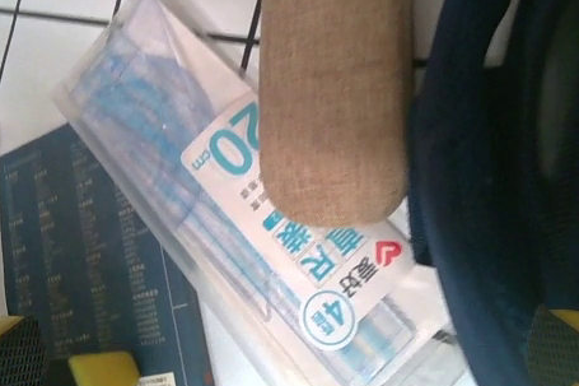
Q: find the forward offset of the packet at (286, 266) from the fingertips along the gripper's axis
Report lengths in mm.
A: About 105 mm.
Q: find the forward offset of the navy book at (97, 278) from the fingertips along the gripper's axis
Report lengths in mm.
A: About 139 mm.
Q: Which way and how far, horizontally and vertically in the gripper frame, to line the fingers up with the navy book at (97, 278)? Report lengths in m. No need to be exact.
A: 0.10 m to the left; 0.10 m down.
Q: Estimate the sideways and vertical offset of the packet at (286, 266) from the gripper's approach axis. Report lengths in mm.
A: 3 mm to the right; 67 mm down.
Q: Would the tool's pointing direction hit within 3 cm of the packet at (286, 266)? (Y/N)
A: N.
